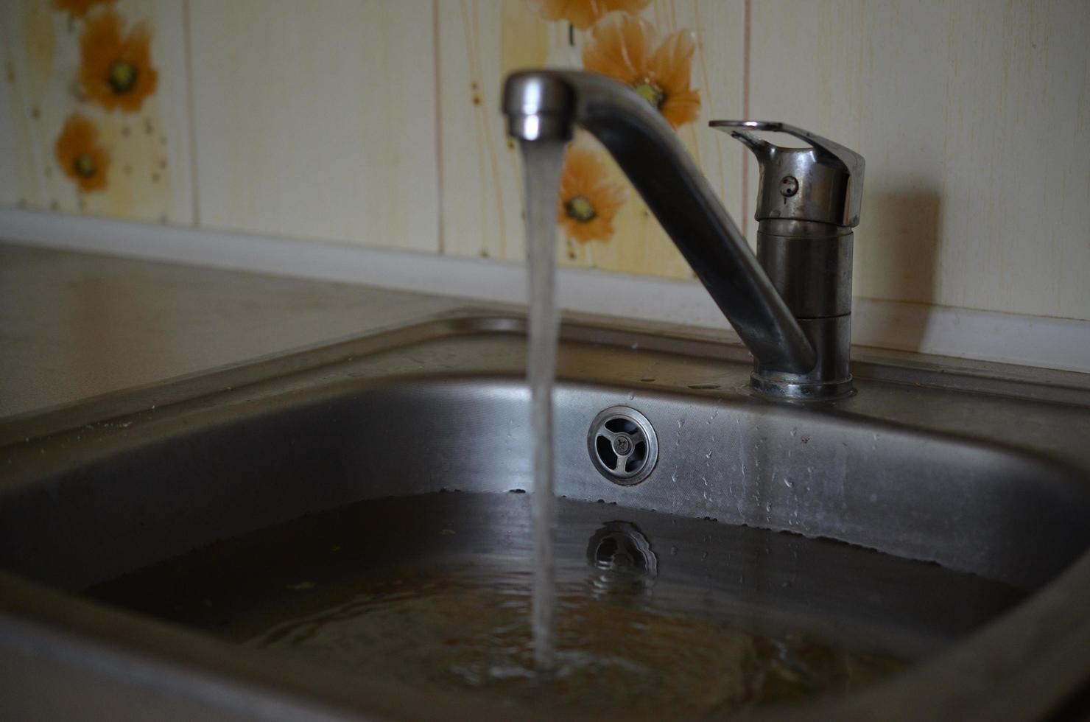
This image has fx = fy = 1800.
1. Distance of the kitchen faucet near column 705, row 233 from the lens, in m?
Depth: 0.699 m.
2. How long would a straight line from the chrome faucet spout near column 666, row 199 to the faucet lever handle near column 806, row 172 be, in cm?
About 8.1 cm.
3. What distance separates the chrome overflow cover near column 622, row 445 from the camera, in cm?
That's 79.6 cm.
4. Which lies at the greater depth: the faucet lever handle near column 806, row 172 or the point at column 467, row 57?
The more distant is the point at column 467, row 57.
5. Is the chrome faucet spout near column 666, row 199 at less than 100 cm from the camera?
yes
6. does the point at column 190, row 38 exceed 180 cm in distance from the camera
no
